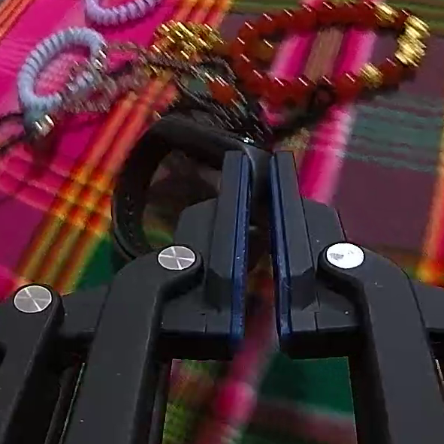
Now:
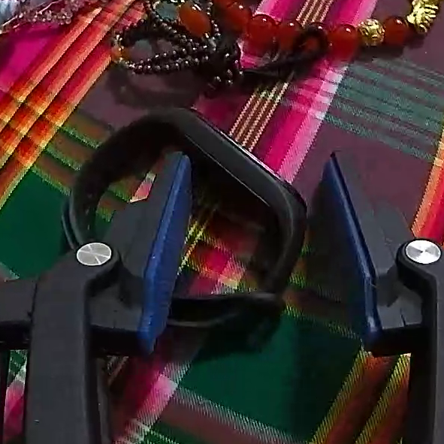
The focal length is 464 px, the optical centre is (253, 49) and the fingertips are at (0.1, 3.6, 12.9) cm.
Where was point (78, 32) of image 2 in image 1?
[121, 116]
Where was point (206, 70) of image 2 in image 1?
[239, 133]
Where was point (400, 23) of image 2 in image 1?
[394, 64]
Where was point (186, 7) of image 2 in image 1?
[213, 82]
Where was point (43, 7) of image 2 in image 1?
[83, 98]
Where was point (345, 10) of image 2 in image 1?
[346, 62]
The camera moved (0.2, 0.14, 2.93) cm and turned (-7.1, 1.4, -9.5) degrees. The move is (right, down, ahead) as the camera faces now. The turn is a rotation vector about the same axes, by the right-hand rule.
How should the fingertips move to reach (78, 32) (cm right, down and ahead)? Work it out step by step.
Same point in image 1: (121, 116)
Lens distortion: too large to triangulate
Estimated depth ≈ 17.2 cm
Right of the camera ≈ -6.8 cm
Down from the camera ≈ -0.7 cm
Offset = (right, down, depth) − fingertips = (-6.8, -0.7, 17.2) − (0.1, 3.6, 12.9) = (-6.9, -4.3, 4.3) cm
Between the fingers? no
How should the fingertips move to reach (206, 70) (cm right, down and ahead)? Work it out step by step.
Same point in image 1: (239, 133)
Lens distortion: small
Without the rotation = (239, 133) rotated by (7.1, -1.4, 9.5) degrees = (219, 71)
Parallax in x = 219 − 206 = 13 px
Pixels from centre = 219 − 253 = -34 px
Depth = (focal length × move right − pixels from centre × move ahead) / parallax = (464 × 0.2 − (-34) × 2.93) / 13 = (92.8 − (-99.62)) / 13 = 192.42 / 13 = 14.8 cm
Right of the camera = (x − centre x) × depth / focal length = (206 − 253) × 14.8 / 464 = -1.5 cm
Down from the camera = (y − centre y) × depth / focal length = (70 − 49) × 14.8 / 464 = 0.7 cm
Offset = (right, down, depth) − fingertips = (-1.5, 0.7, 14.8) − (0.1, 3.6, 12.9) = (-1.6, -2.9, 1.9) cm
Between the fingers? no
